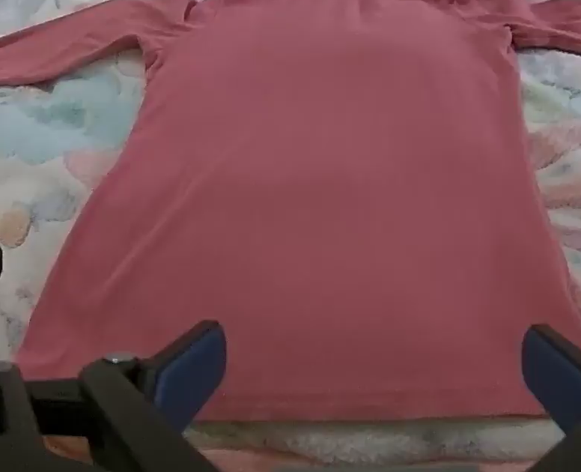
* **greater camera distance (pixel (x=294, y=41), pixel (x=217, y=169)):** Pixel (x=294, y=41).
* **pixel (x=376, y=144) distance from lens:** 42 cm.
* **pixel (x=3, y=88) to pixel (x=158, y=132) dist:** 27 cm.
